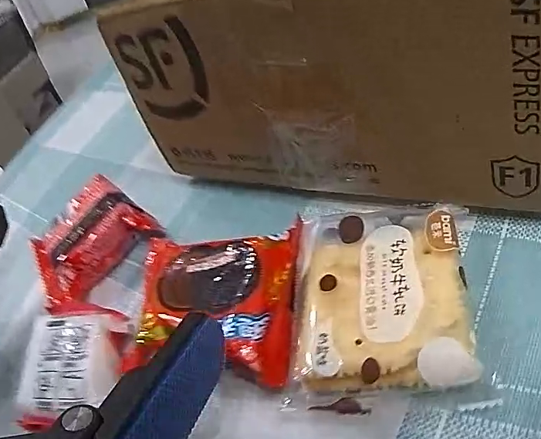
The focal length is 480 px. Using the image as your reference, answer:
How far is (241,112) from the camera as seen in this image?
0.222 meters

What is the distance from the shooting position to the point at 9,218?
1.201 ft

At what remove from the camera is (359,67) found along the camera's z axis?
17.1cm

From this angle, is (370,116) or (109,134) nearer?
(370,116)

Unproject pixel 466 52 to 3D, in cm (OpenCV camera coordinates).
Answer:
(6.5, -5.8, 14.5)

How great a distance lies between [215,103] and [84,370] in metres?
0.145

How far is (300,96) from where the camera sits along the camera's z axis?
7.75 inches

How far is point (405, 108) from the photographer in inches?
6.92

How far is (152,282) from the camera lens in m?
0.222

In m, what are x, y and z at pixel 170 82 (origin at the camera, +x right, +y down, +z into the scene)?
(-0.054, -0.067, 0.233)

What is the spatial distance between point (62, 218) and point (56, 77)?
2662mm

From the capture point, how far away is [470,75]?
5.95 inches

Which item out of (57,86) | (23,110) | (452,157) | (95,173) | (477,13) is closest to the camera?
(477,13)

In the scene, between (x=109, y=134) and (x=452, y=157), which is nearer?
(x=452, y=157)

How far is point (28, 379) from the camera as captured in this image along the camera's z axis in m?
0.215

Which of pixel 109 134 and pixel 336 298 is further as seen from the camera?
pixel 109 134

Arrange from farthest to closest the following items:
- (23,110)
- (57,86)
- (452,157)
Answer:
(57,86) → (23,110) → (452,157)

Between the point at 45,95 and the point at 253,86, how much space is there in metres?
2.209

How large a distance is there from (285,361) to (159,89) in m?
0.151

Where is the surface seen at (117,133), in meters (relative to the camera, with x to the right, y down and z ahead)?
(-0.133, -0.068, 0.383)

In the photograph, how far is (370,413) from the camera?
0.549 ft

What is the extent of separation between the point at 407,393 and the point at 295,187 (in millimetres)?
123

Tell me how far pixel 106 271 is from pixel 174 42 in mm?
141
